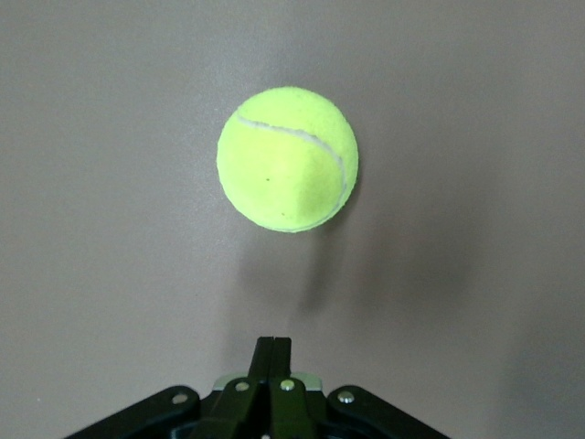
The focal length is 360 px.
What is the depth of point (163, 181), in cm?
20.2
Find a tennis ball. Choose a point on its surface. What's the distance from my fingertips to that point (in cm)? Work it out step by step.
Where the fingertips would meet: at (273, 357), depth ≈ 16.4 cm
Tennis ball: at (287, 146), depth ≈ 14.5 cm
Ahead = object depth − fingertip depth = 14.5 − 16.4 = -1.9 cm
Right of the fingertips ≈ 0.7 cm
Down from the fingertips ≈ -9.3 cm
Distance = √(ahead² + right² + down²) = √((-1.9)² + 0.7² + (-9.3)²) = 9.5 cm
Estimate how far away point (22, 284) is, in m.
0.213
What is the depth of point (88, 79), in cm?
19.6
